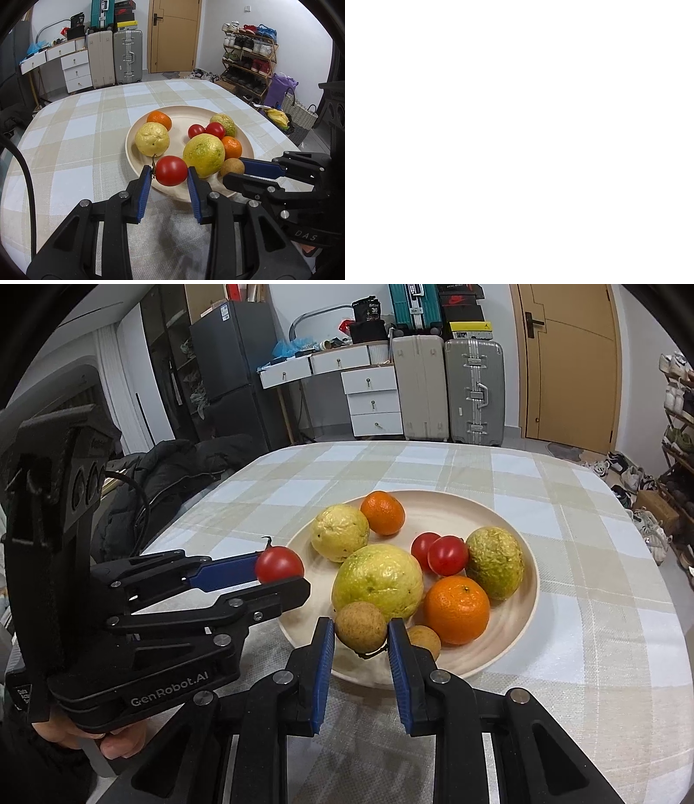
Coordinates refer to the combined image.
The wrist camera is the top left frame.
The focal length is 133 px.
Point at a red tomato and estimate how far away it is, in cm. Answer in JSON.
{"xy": [171, 171], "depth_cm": 10.6}
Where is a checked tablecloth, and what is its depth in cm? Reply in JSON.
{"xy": [75, 138], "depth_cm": 20.9}
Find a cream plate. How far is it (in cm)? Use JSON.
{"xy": [183, 110], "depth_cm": 26.4}
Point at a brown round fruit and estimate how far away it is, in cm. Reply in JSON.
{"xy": [232, 167], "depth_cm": 11.8}
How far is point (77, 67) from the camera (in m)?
1.106
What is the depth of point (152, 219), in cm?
12.5
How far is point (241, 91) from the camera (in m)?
1.396
